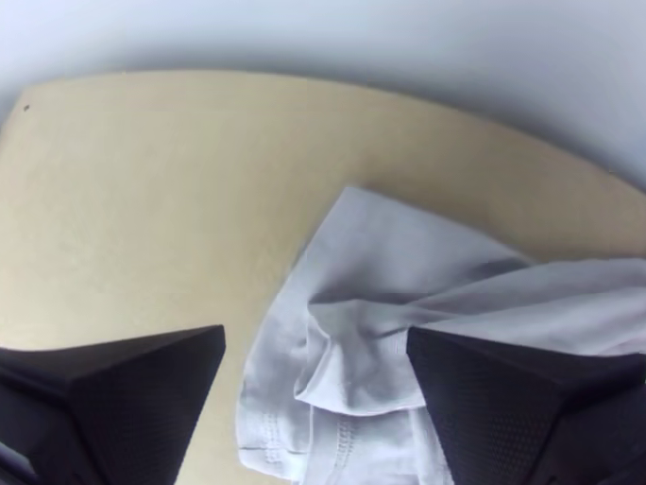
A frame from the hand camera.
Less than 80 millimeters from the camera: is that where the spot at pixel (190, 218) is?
No
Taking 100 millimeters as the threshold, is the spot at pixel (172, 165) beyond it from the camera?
Yes
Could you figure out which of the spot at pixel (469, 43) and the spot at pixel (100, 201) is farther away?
I'd go with the spot at pixel (469, 43).
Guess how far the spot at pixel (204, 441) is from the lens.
Its depth is about 135 millimeters.
